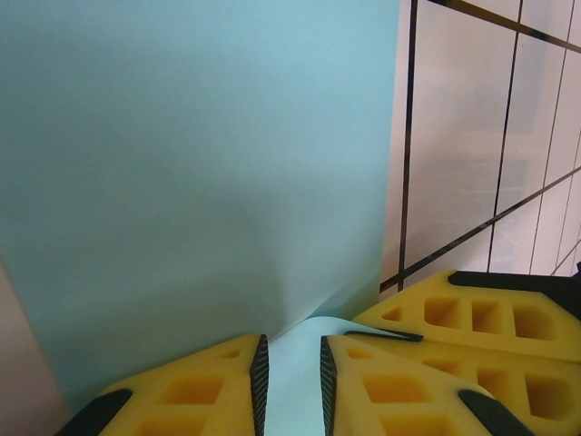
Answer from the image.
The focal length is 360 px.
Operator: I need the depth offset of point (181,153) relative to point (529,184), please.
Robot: around -17.2cm
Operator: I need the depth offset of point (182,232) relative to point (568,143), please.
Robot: around -22.4cm
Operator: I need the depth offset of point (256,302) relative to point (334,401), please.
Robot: around 2.1cm
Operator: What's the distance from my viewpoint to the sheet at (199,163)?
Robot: around 7.4cm
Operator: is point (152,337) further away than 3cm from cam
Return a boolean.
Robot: true
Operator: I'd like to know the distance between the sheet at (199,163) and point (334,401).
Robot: around 5.5cm
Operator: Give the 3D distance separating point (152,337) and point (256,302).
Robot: around 2.7cm
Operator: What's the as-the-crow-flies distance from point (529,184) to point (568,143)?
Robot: around 9.8cm
